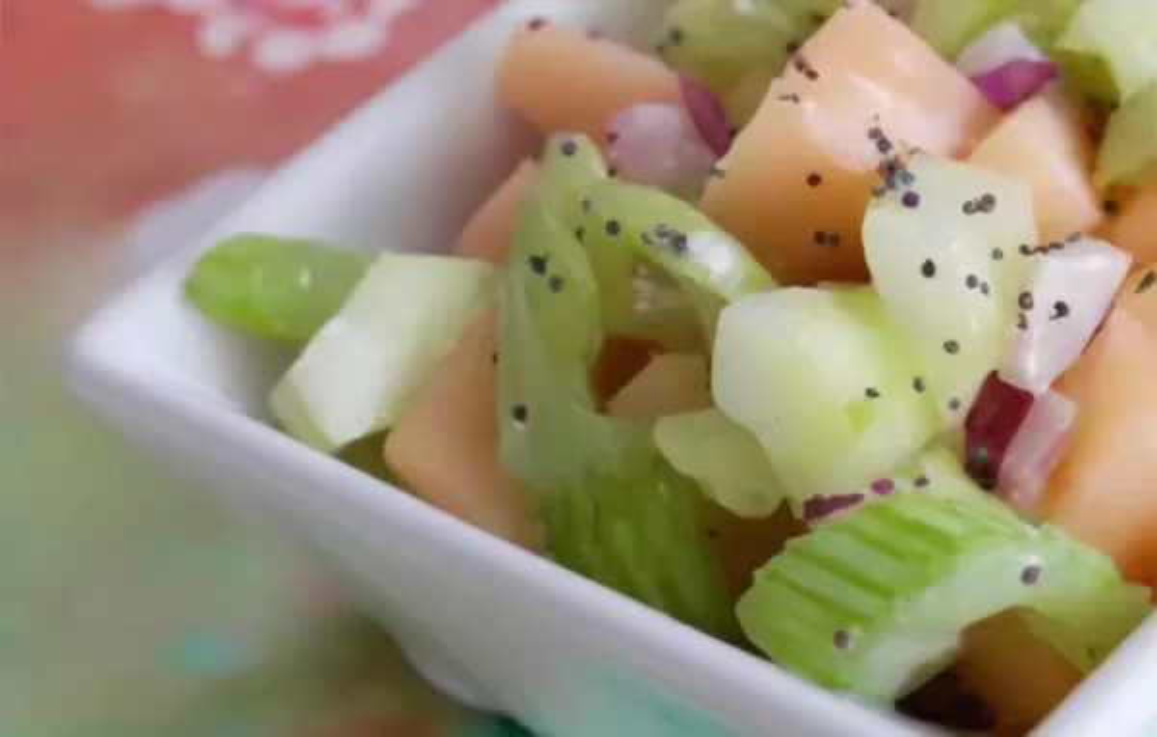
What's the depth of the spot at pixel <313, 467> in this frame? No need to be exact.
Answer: The spot at pixel <313, 467> sits about 17 cm away.
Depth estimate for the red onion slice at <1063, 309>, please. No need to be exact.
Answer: Approximately 16 cm.
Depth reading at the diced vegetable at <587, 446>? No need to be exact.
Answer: Approximately 17 cm.
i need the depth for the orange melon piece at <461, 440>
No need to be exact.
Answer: About 18 cm from the camera.
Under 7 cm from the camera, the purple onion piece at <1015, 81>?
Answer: no
